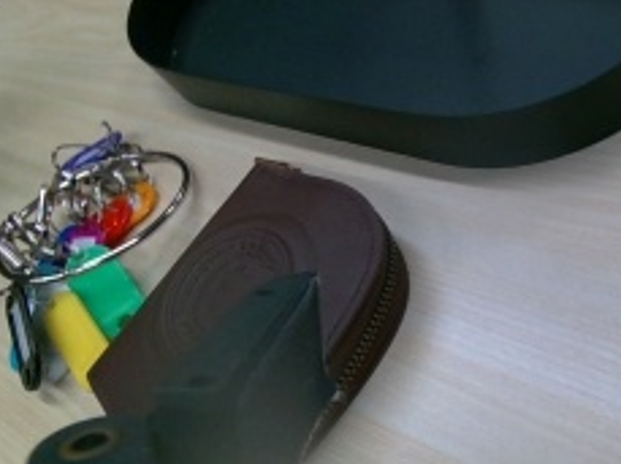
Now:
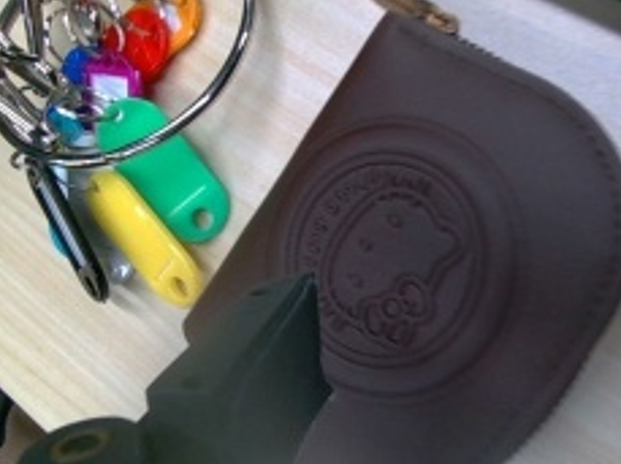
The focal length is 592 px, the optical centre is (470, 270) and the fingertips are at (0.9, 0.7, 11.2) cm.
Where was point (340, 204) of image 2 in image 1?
[208, 266]
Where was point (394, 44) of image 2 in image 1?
[256, 178]
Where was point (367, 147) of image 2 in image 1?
[230, 231]
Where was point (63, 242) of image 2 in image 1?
[17, 348]
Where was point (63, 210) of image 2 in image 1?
[26, 324]
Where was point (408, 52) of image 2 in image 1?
[263, 181]
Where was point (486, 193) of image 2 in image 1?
[297, 243]
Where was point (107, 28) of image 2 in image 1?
[91, 212]
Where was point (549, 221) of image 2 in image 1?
[330, 250]
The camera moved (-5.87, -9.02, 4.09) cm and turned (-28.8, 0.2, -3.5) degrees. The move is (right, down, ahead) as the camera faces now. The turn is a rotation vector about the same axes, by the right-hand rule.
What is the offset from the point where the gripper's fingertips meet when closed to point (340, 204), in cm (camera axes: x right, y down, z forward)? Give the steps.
Same point in image 1: (208, 266)
Lens distortion: small
Corrected for the turn = (208, 266) rotated by (28.8, -0.2, 3.5) degrees = (176, -81)
Parallax in y = -81 - 204 = -285 px
Pixels from centre = -81 - 270 = -351 px
Depth = (focal length · move down - pixels from centre · move ahead) / parallax = (592 · (-9.02) - (-351) · 4.09) / (-285) = (-5339.84 - (-1435.59)) / (-285) = -3904.25 / (-285) = 13.7 cm
Right of the camera = (x - centre x) · depth / focal length = (340 - 470) · 13.7 / 592 = -3.0 cm
Down from the camera = (y - centre y) · depth / focal length = (204 - 270) · 13.7 / 592 = -1.5 cm
From the fingertips = (right, down, depth) - fingertips = (-3.0, -1.5, 13.7) - (0.9, 0.7, 11.2) = (-3.9, -2.2, 2.5) cm
Between the fingers? no
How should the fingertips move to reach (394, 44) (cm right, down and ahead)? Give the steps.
Same point in image 1: (256, 178)
Lens distortion: small
Corrected for the turn = (256, 178) rotated by (28.8, -0.2, 3.5) degrees = (217, -205)
Parallax in y = -205 - 44 = -249 px
Pixels from centre = -205 - 270 = -475 px
Depth = (focal length · move down - pixels from centre · move ahead) / parallax = (592 · (-9.02) - (-475) · 4.09) / (-249) = (-5339.84 - (-1942.75)) / (-249) = -3397.09 / (-249) = 13.6 cm
Right of the camera = (x - centre x) · depth / focal length = (394 - 470) · 13.6 / 592 = -1.7 cm
Down from the camera = (y - centre y) · depth / focal length = (44 - 270) · 13.6 / 592 = -5.2 cm
From the fingertips = (right, down, depth) - fingertips = (-1.7, -5.2, 13.6) - (0.9, 0.7, 11.2) = (-2.6, -5.9, 2.4) cm
Between the fingers? no
